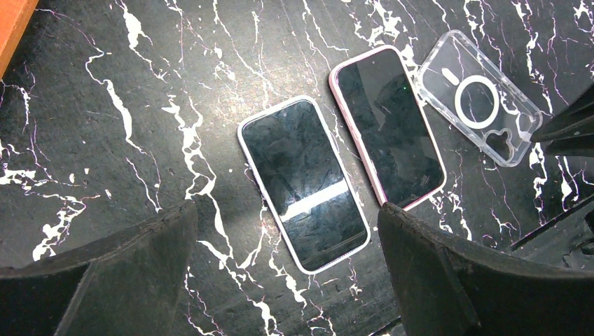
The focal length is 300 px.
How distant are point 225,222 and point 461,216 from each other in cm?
24.7

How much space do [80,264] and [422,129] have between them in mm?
291

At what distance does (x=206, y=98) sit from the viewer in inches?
10.09

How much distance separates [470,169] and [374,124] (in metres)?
0.129

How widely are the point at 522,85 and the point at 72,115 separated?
0.444 metres

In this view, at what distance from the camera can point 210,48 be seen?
0.838ft

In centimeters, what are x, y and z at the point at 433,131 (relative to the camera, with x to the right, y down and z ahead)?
(14.6, -4.0, 31.0)

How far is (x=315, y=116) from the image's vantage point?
26.7 centimetres

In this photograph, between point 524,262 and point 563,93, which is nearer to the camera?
point 524,262

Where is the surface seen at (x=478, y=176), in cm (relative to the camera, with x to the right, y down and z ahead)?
(20.2, 0.5, 32.5)

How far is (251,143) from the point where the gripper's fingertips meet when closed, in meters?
0.121

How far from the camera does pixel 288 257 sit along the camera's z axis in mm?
278

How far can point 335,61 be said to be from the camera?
28.2 centimetres

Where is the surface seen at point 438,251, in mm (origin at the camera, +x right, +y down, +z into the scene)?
(43, 24, 88)

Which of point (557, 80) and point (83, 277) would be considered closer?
point (83, 277)

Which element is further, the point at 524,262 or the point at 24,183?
the point at 24,183

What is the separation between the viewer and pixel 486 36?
1.054 ft

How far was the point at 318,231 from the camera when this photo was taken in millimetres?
275

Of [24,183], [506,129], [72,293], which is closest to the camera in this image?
[72,293]

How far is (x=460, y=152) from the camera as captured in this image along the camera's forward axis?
0.318 metres

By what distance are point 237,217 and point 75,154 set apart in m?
0.137

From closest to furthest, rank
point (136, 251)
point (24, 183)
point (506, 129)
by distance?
point (136, 251) < point (24, 183) < point (506, 129)

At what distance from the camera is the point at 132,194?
0.805 ft

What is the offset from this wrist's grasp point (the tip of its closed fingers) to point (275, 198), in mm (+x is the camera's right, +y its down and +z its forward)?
(-12, 6, 117)

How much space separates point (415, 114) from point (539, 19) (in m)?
0.203

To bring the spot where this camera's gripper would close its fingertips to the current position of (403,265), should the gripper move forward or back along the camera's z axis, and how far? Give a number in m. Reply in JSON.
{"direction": "back", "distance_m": 0.034}

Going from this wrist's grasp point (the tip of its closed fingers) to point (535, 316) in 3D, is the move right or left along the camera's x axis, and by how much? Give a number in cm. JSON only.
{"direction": "right", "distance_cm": 4.7}
